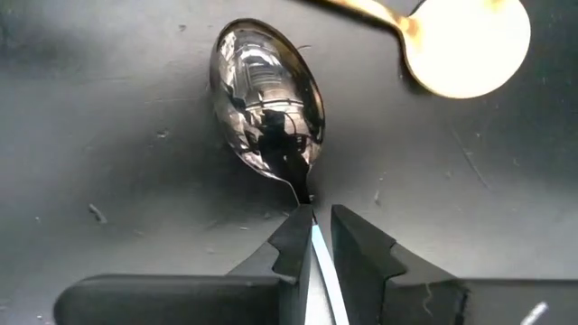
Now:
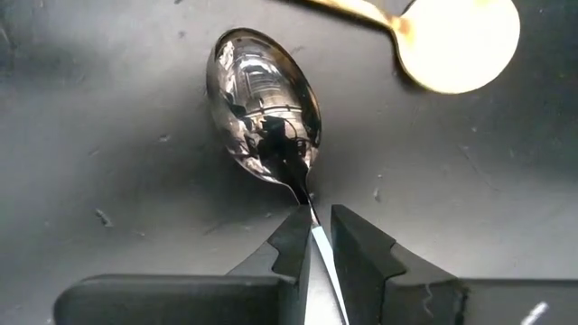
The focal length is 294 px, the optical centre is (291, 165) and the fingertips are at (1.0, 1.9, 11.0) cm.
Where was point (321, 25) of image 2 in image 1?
[328, 23]
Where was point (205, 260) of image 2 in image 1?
[203, 262]
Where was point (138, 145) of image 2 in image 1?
[135, 141]
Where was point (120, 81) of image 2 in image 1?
[117, 73]
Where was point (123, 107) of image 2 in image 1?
[119, 101]
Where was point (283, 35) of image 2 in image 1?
[288, 32]
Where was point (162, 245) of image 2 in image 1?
[159, 245]
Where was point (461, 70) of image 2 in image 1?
[469, 75]
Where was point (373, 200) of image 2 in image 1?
[373, 204]
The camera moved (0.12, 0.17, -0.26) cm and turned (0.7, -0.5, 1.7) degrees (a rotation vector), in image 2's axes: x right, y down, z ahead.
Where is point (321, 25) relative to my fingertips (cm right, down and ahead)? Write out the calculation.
Match in image 1: (328, 23)
Lens distortion: small
Corrected for the turn = (328, 23) rotated by (-0.7, 0.5, -1.7) degrees = (326, 26)
Disparity in x = 326 - 321 = 5 px, too small to triangulate
Depth by eye ~ 10.4 cm
Right of the camera = (x - centre x) * depth / focal length = (321 - 291) * 10.4 / 294 = 1.1 cm
Down from the camera = (y - centre y) * depth / focal length = (25 - 165) * 10.4 / 294 = -5.0 cm
Offset = (right, down, depth) - fingertips = (1.1, -5.0, 10.4) - (1.0, 1.9, 11.0) = (0.1, -6.9, -0.6) cm
Would closing now pinch that exact spot? no
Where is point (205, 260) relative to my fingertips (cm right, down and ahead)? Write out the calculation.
Match in image 1: (203, 262)
Lens distortion: small
Corrected for the turn = (203, 262) rotated by (-0.7, 0.5, -1.7) degrees = (208, 268)
Disparity in y = 268 - 260 = 8 px, too small to triangulate
Depth by eye ~ 11.3 cm
Right of the camera = (x - centre x) * depth / focal length = (205 - 291) * 11.3 / 294 = -3.3 cm
Down from the camera = (y - centre y) * depth / focal length = (260 - 165) * 11.3 / 294 = 3.7 cm
Offset = (right, down, depth) - fingertips = (-3.3, 3.7, 11.3) - (1.0, 1.9, 11.0) = (-4.3, 1.8, 0.3) cm
Would closing now pinch that exact spot? maybe
